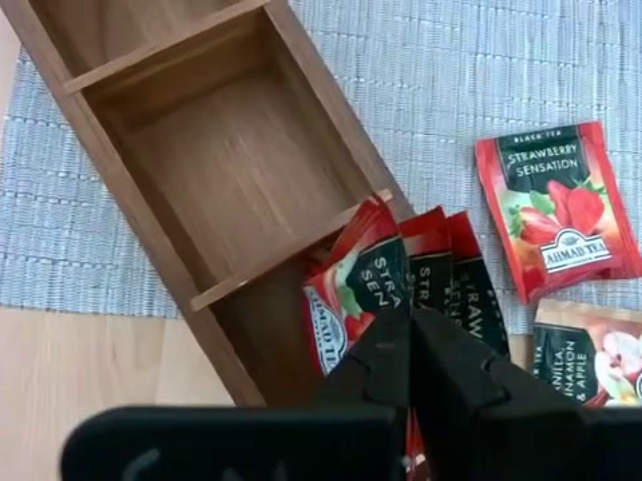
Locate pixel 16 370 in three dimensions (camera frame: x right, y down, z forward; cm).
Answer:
(-11.7, 5.1, 17.9)

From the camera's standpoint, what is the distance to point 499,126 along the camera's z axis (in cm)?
19.4

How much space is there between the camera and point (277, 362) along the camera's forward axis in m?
0.177

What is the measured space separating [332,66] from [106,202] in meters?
0.112

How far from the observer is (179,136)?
0.610 ft

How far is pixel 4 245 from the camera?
0.603 feet

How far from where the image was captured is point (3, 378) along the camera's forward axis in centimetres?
17.8

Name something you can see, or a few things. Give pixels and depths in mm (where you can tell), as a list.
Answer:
- sachets [403,286]
- tray [203,148]: 186 mm

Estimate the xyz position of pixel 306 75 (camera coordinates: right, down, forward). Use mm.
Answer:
(-4, -55, 145)

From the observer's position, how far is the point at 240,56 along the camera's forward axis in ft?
0.549

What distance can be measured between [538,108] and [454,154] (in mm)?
48

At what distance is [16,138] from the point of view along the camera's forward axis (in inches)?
7.42

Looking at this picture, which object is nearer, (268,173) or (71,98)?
(71,98)

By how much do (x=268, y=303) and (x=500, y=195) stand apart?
0.369ft

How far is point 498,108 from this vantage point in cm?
19.5

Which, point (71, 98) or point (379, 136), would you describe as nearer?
point (71, 98)

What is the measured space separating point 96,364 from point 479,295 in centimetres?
15.2
